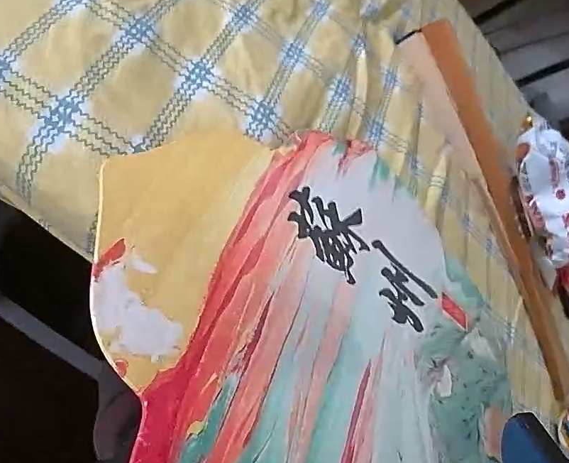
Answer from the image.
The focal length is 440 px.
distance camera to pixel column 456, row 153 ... 25.7 centimeters.
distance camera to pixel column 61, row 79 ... 11.8 centimeters.
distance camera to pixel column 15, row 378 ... 51.7 centimeters.
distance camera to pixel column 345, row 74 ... 20.5 centimeters.
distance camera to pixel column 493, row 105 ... 34.0 centimeters.
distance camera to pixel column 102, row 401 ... 53.8 centimeters.
